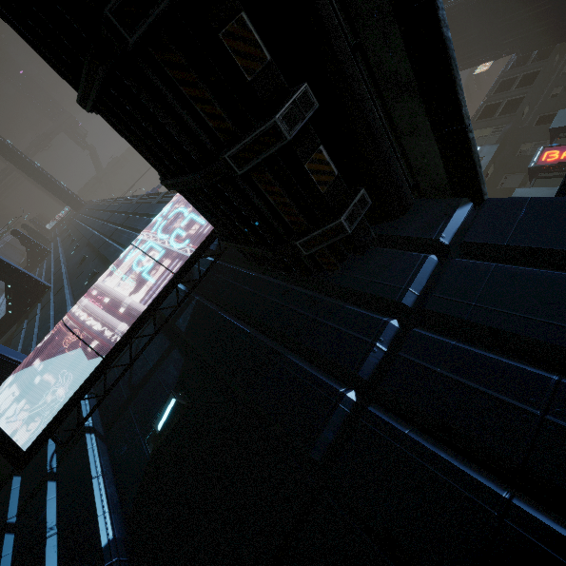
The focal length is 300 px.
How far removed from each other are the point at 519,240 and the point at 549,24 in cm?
2953

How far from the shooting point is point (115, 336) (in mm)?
8381

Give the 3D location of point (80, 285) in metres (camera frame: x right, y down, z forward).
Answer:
(-9.83, 0.14, 14.99)

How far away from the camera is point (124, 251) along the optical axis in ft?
42.6

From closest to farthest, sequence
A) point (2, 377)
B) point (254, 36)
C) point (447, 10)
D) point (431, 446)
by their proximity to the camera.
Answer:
point (431, 446) → point (254, 36) → point (2, 377) → point (447, 10)

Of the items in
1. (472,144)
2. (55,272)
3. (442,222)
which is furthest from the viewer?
(55,272)

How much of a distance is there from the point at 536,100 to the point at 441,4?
27.5 m

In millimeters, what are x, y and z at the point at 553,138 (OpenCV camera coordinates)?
(14680, -7842, 16258)

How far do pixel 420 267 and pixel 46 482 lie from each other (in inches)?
285

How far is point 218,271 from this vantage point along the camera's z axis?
6.59 meters

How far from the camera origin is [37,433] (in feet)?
23.0

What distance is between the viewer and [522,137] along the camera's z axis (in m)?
20.7

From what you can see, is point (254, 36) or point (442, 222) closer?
point (254, 36)

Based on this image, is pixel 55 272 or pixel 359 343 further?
pixel 55 272

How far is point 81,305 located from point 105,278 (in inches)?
55.3

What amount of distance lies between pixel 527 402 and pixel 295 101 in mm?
3214

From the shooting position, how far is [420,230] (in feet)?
12.7

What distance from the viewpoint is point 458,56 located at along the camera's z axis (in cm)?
2543

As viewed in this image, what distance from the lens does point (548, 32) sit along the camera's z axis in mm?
21061

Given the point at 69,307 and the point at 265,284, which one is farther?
the point at 69,307

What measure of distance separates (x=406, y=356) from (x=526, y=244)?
5.27ft

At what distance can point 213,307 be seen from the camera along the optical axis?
19.1ft

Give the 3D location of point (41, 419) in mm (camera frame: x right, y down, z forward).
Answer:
(-5740, 3262, 7349)
